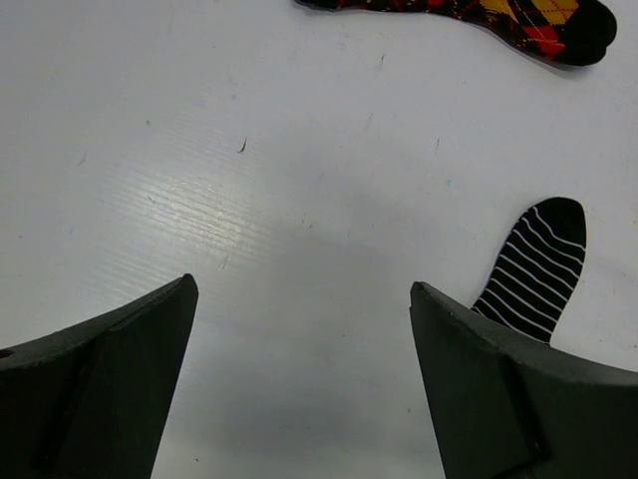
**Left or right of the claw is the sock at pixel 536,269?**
Right

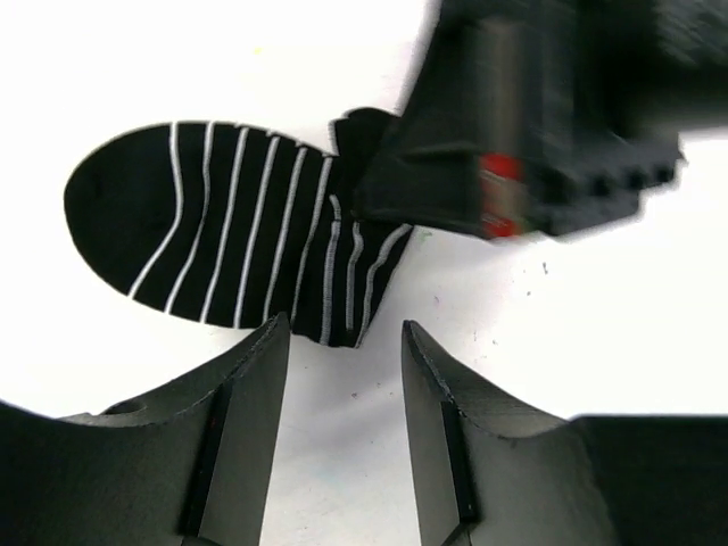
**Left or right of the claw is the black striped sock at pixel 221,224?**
Left

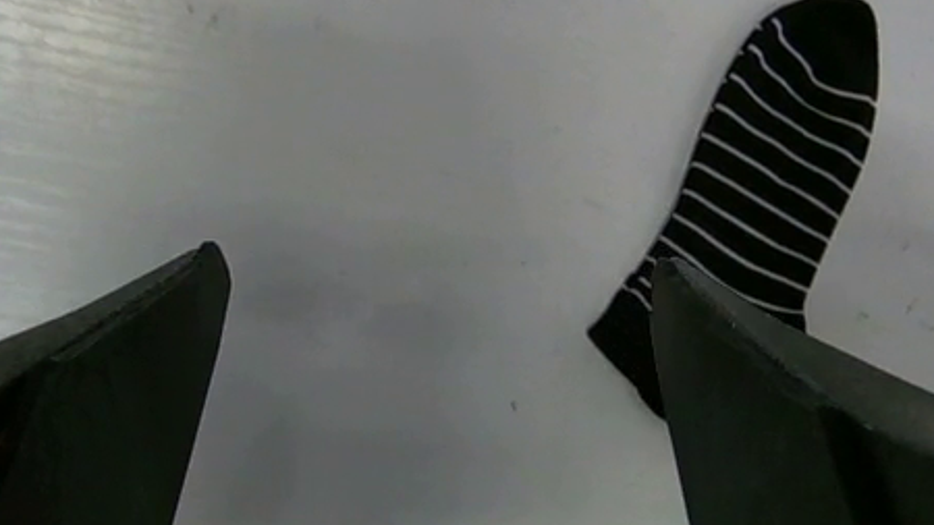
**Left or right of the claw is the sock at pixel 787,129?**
Right

